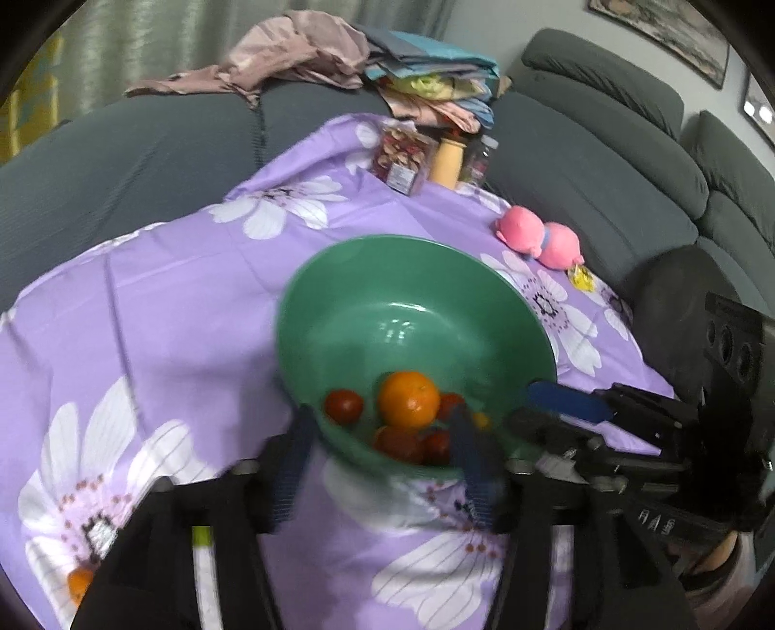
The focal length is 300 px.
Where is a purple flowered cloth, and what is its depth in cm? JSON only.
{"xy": [138, 362], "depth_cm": 19.3}
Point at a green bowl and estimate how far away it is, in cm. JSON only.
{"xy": [375, 307], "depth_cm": 28.3}
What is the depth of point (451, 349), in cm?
28.5
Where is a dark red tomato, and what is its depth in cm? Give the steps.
Position in the image: (343, 405)
Endpoints: (326, 397), (360, 415)
Size in pixels = √((360 − 326)² + (415 − 397)²) = 38 px
Physical size ≈ 2.8 cm
Depth = focal length × physical size ÷ size in pixels = 300 × 2.8 ÷ 38 = 22.1 cm
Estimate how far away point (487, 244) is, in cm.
47.9
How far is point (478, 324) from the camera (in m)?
0.283
